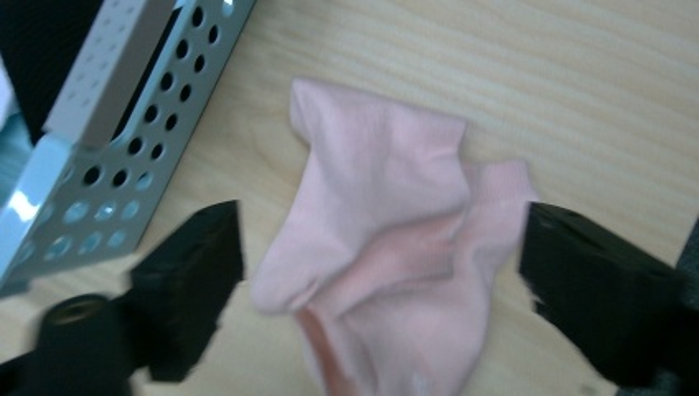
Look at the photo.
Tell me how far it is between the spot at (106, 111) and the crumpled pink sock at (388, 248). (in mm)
Approx. 124 millimeters
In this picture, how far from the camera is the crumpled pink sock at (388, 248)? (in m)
Approx. 0.173 meters
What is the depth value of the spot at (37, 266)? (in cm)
Approx. 12.7 centimeters
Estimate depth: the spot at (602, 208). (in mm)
Approx. 169 millimeters
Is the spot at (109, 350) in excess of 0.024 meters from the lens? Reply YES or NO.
YES
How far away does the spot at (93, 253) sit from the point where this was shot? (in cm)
Approx. 15.4 centimeters
